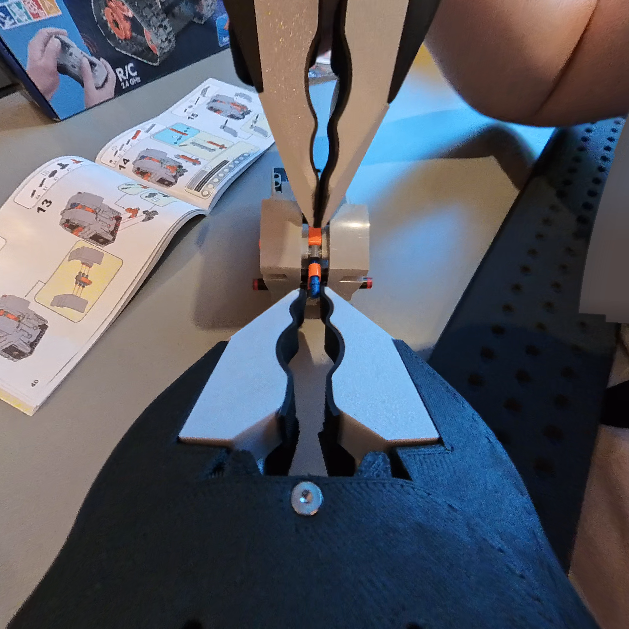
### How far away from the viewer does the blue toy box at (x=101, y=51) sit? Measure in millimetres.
about 262 mm

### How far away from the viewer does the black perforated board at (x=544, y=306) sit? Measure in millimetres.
about 189 mm

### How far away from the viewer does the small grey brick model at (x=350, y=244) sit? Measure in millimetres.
about 154 mm

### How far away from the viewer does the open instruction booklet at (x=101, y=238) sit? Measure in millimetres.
about 195 mm

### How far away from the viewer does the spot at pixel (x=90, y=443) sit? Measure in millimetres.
about 152 mm

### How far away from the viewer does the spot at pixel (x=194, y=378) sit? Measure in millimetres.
about 81 mm

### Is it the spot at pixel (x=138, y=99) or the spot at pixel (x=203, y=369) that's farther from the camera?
the spot at pixel (x=138, y=99)

